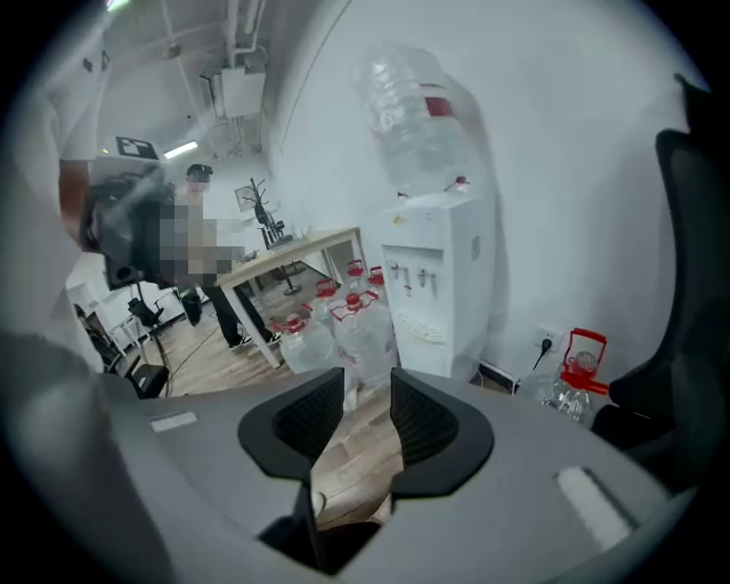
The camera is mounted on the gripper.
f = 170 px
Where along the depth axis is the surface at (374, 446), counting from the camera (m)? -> About 0.607 meters.
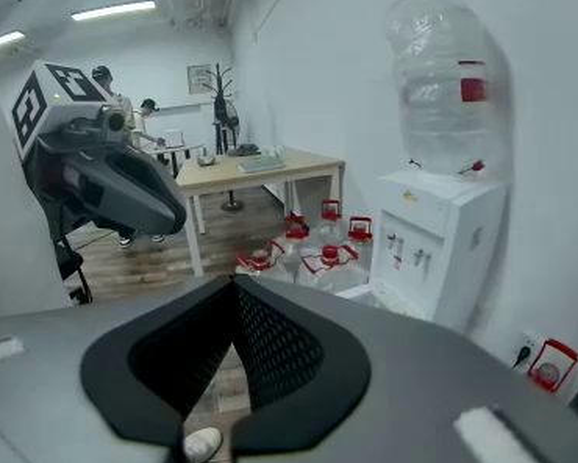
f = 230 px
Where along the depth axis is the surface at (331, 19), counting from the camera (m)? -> About 1.054 meters.
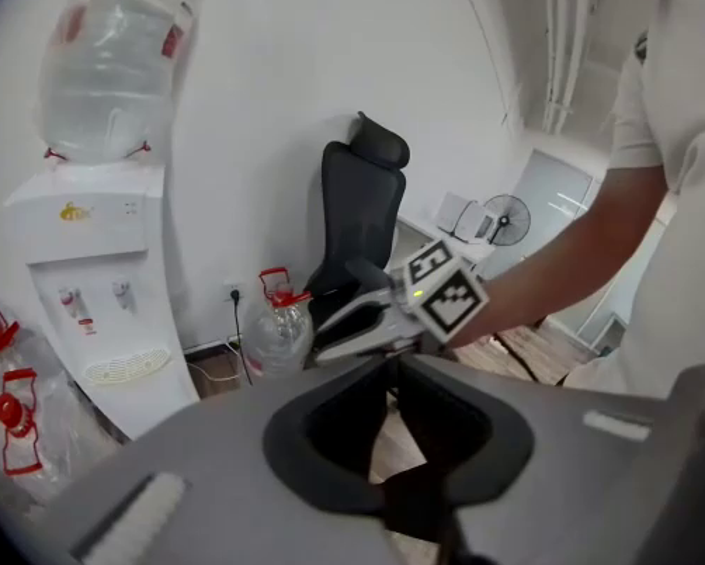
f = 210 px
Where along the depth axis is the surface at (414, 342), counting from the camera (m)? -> About 0.223 meters.
